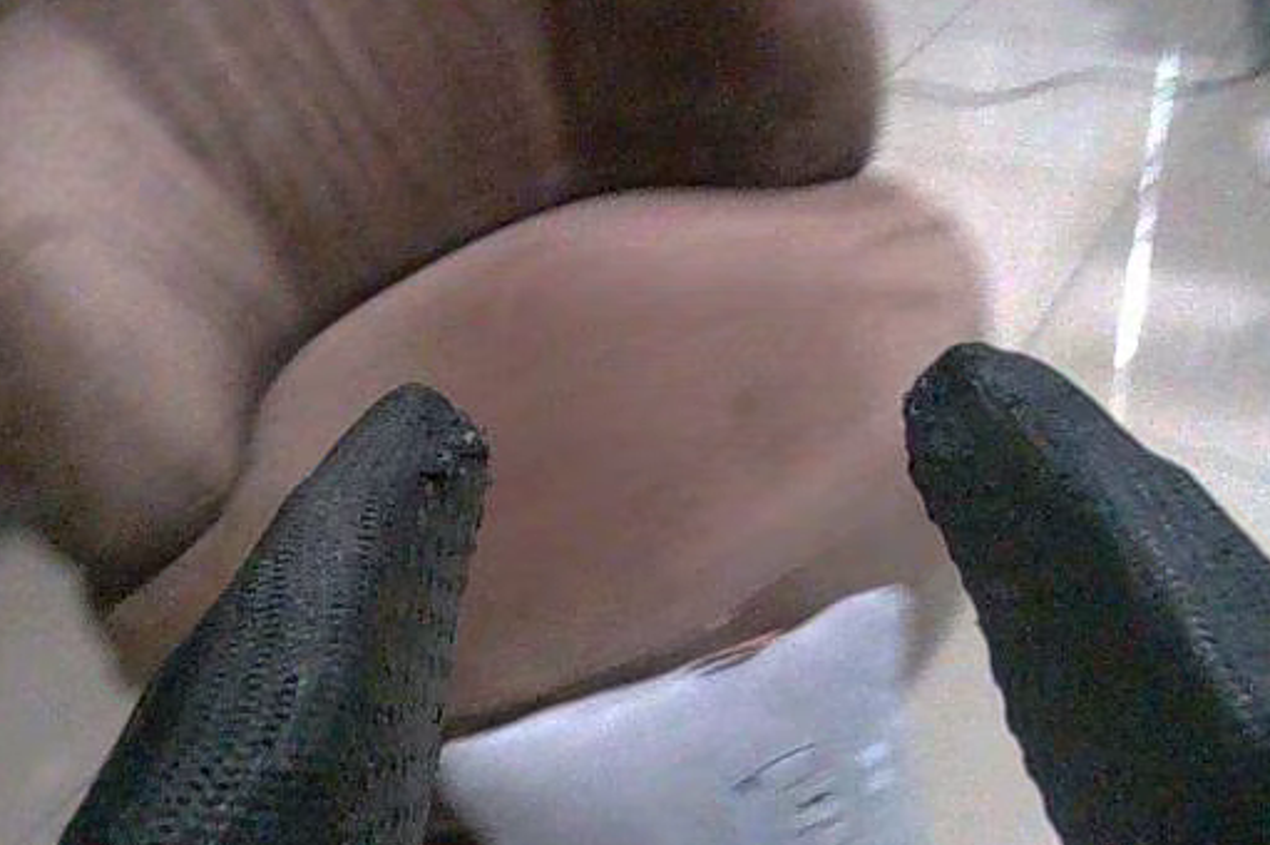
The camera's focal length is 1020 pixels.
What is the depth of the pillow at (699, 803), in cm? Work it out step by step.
True span ≈ 24.6 cm
Opposite edges: (477, 833), (904, 776)
Span in the image = √((904 - 477)² + (833 - 776)²) = 431 px
Depth = focal length × true span / span in the image = 1020 × 24.6 / 431 = 58.2 cm
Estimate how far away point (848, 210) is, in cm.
91.1
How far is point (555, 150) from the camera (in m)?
1.003
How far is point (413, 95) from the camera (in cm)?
92.9
